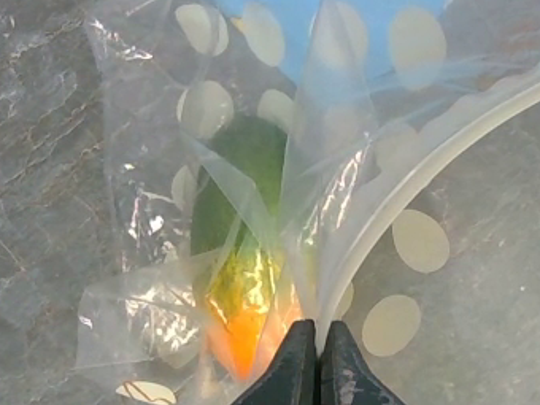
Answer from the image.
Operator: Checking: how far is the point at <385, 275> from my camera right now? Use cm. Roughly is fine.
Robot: Estimated at 32 centimetres.
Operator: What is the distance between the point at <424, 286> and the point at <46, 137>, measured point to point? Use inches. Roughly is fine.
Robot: Roughly 8 inches.
